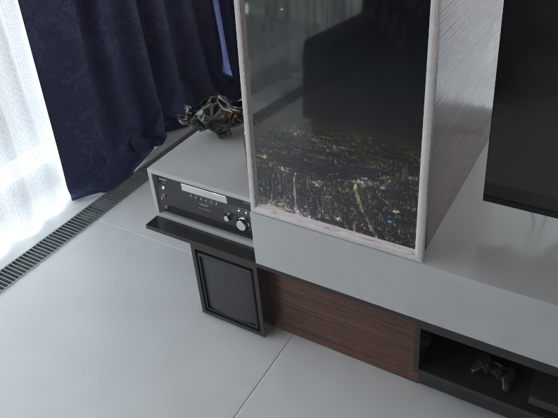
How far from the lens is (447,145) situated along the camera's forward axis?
5.01ft

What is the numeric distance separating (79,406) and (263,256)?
694 mm

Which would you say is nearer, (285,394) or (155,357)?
(285,394)

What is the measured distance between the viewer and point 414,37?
1.25 m

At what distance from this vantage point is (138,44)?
109 inches

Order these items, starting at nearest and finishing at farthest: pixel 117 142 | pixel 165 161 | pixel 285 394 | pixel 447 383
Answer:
pixel 447 383 → pixel 285 394 → pixel 165 161 → pixel 117 142

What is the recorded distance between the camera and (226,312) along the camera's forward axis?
2101 mm

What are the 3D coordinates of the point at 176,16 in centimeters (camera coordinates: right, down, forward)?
(-51, -96, 303)

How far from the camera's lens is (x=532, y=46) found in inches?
51.0

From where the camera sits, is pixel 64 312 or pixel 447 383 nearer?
pixel 447 383

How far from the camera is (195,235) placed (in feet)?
6.56

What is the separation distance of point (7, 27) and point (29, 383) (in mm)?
1277

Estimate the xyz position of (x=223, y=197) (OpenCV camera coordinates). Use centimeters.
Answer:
(-17, -4, 189)

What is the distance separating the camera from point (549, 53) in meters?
1.29

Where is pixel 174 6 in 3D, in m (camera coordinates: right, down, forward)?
(-0.52, -1.00, 2.99)

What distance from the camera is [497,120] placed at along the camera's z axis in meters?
1.44

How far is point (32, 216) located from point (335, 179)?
1.55 meters

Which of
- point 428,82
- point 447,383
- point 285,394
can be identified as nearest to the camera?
point 428,82

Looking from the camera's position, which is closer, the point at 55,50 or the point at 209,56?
the point at 55,50

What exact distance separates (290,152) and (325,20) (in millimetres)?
376

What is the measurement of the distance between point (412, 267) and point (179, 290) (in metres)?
1.00

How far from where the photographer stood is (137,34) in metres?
2.75

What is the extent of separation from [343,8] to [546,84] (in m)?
0.48
